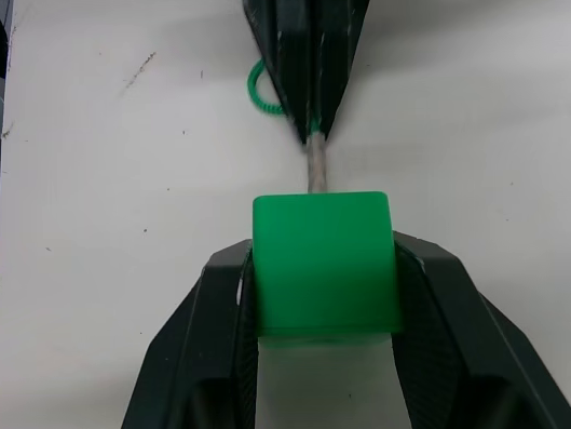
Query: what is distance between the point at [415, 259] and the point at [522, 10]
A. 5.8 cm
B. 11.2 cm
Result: B
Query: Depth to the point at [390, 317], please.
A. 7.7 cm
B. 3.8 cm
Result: A
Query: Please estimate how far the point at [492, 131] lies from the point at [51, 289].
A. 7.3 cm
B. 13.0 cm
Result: B
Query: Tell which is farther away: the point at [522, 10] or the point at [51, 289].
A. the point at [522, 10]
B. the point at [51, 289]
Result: A
